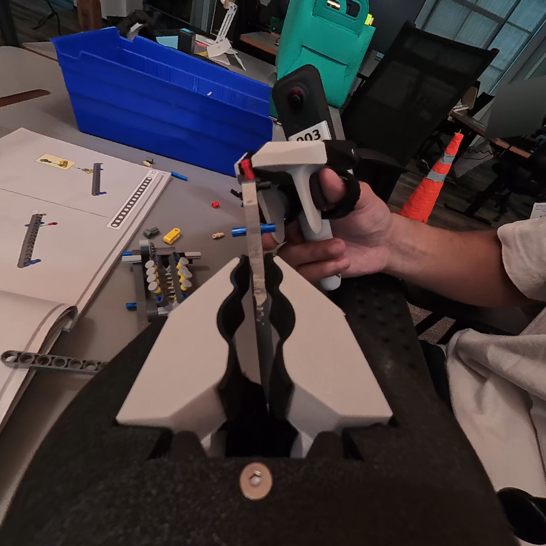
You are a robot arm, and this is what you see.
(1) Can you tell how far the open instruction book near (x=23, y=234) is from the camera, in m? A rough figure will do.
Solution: 0.24 metres
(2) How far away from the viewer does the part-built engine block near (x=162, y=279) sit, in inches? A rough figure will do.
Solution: 9 inches
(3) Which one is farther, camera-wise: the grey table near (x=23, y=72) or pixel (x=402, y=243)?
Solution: The grey table near (x=23, y=72)
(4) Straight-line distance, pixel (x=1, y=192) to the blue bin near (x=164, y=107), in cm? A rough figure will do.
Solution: 22 centimetres
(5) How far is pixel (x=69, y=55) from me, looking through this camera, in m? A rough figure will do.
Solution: 0.37 metres
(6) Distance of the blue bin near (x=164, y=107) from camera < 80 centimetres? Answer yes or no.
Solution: Yes
